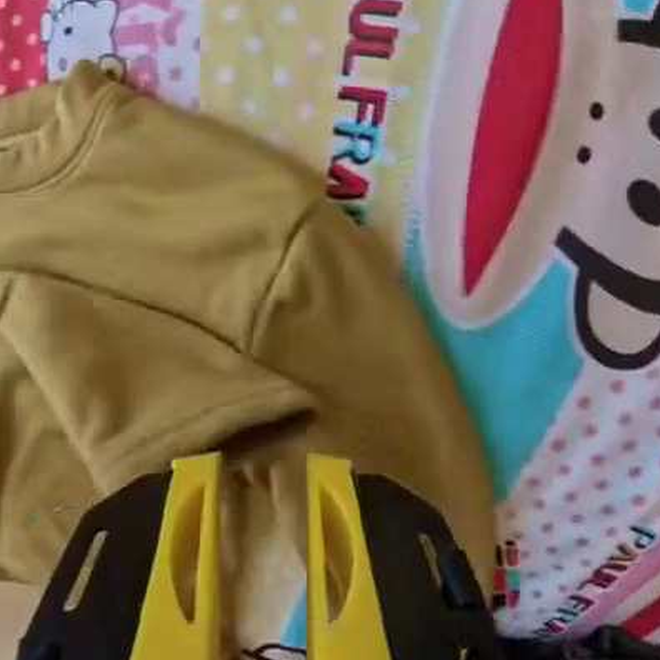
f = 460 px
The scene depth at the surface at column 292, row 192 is 19 cm.
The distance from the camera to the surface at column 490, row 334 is 20 cm.
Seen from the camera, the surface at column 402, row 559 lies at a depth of 8 cm.
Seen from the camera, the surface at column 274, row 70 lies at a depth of 19 cm.
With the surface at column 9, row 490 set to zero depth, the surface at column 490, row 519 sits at -13 cm.
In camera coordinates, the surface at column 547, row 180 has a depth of 17 cm.
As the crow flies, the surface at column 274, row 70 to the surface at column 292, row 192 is 5 cm.
